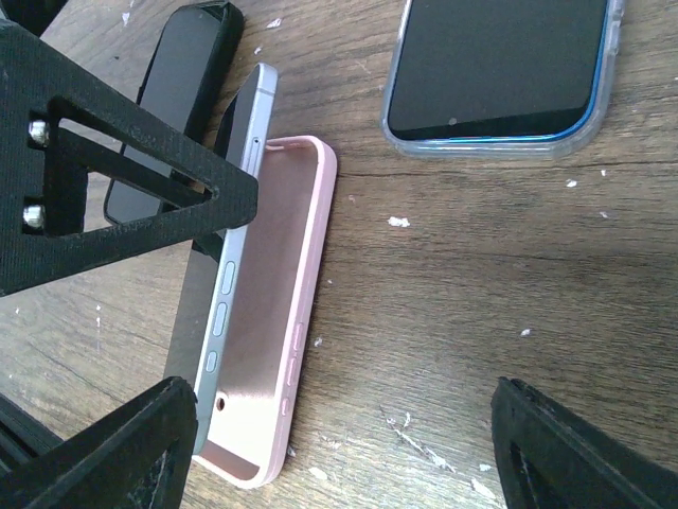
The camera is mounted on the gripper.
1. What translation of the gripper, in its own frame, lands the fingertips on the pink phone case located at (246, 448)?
left by 43 millimeters / down by 85 millimeters / forward by 58 millimeters
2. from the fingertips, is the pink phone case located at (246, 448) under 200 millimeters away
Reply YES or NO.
YES
